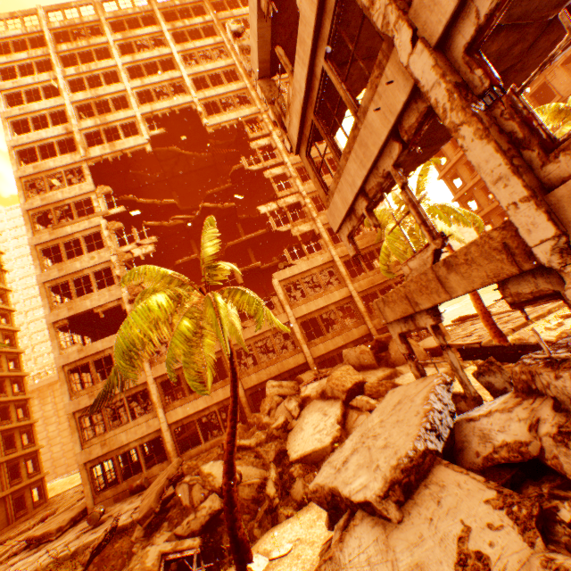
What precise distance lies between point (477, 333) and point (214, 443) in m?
18.3

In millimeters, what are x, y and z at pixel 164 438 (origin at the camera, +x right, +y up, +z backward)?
(-7390, -9354, -17453)

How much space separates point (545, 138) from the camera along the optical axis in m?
3.05

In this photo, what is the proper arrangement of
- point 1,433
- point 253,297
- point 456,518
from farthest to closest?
point 1,433
point 253,297
point 456,518

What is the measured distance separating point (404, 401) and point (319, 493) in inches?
94.6

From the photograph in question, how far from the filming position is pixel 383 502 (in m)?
4.00

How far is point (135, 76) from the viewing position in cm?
2716

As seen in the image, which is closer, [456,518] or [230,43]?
[456,518]

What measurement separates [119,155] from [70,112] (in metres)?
5.75

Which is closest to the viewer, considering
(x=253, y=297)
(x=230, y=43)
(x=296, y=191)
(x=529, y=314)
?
(x=253, y=297)

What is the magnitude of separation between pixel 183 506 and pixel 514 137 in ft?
45.7

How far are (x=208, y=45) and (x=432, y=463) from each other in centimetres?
3543

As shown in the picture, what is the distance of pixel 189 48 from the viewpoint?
2672 cm

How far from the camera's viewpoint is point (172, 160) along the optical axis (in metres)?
26.5

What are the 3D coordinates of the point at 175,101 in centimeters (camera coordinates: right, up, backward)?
(-959, 1604, -2486)

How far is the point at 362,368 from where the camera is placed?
15.1 meters

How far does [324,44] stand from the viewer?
233 inches

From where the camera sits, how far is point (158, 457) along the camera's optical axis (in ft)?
79.5

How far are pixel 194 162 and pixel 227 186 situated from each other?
3.79 metres

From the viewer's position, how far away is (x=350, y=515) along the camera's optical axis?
4.62 metres

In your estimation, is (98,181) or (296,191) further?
(98,181)

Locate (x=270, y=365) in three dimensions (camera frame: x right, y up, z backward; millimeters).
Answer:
(-997, -5410, -19344)

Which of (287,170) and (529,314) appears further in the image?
(287,170)
